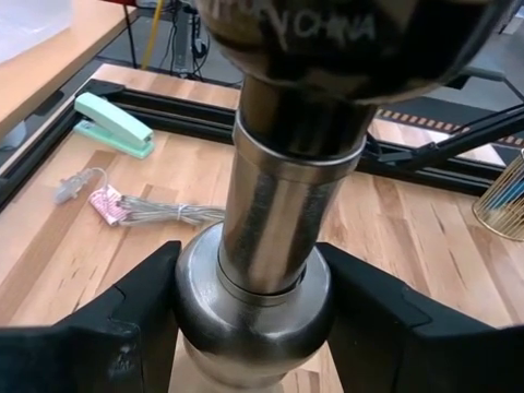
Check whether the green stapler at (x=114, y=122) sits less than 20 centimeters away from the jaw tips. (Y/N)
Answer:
N
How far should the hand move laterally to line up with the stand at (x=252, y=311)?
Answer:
left: 0.3 centimeters
